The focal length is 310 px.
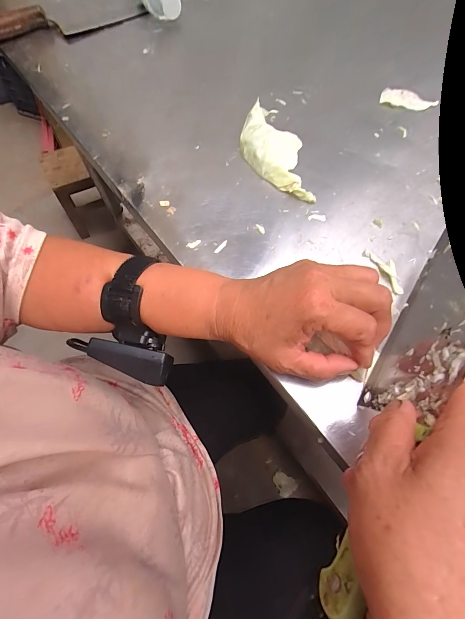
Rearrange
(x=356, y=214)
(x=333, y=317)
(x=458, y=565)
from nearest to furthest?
(x=458, y=565) < (x=333, y=317) < (x=356, y=214)

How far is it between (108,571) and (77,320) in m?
0.177

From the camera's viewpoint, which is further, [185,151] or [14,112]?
[14,112]

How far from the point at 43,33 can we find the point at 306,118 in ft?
1.514

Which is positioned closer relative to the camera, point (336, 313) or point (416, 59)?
point (336, 313)

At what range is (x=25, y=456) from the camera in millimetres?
176

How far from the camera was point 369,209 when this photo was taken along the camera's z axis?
358 millimetres

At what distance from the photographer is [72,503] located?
203 mm

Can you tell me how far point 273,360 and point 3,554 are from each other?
0.181 metres

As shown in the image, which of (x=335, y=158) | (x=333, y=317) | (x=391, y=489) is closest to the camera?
(x=391, y=489)

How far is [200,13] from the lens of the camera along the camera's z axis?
23.42 inches

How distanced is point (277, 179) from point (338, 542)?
336 mm

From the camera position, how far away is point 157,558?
24.6cm

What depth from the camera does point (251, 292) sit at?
0.236 meters

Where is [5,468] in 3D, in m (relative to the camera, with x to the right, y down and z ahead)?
(-0.128, 0.090, 0.173)

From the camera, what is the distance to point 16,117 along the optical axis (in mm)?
1606

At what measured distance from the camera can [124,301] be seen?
0.799 feet

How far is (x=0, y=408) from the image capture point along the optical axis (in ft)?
0.619

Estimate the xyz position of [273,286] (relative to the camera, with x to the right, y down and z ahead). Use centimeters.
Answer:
(3.0, -1.7, 22.9)

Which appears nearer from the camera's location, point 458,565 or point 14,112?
point 458,565

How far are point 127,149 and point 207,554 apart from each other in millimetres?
468

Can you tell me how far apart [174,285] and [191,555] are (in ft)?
0.911

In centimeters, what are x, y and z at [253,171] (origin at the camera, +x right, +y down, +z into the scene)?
(2.6, -16.8, 37.2)
